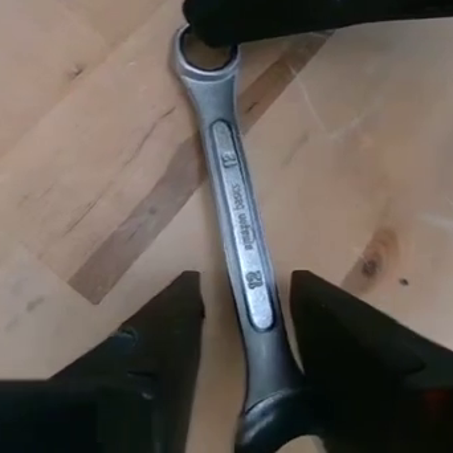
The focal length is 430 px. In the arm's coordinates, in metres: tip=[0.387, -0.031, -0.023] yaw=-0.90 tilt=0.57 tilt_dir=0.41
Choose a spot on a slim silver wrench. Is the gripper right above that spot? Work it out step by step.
Slim silver wrench: pixel (274, 378)
Going straight down, the gripper lands at: (246, 293)
Gap right in the image ≈ -0.001 m
Gap up in the image ≈ -0.017 m
Image right, in the arm's axes = (cos(yaw), sin(yaw)) = (cos(-0.90), sin(-0.90)) = (0.622, -0.783)
Image up, in the arm's axes = (-sin(yaw), cos(yaw)) = (0.783, 0.622)
Move = gap right × image right + gap up × image up = -0.001 × (0.622, -0.783) + (-0.017) × (0.783, 0.622) = (-0.014, -0.010) m
New position = tip + move = (0.387, -0.031) + (-0.014, -0.010) = (0.373, -0.041) m
Length of the move = √((-0.014)² + (-0.010)²) = 0.017 m
Lined up (within 0.02 m)? 0.017 < 0.02, so yes
